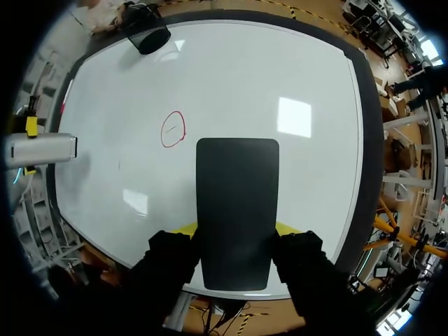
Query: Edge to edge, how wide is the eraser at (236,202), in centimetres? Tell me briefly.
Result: About 4.9 cm.
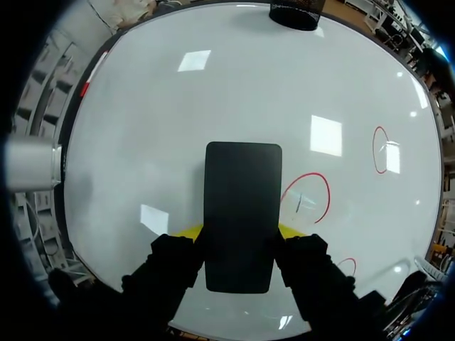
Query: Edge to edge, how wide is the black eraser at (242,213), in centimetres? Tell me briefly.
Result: About 4.7 cm.
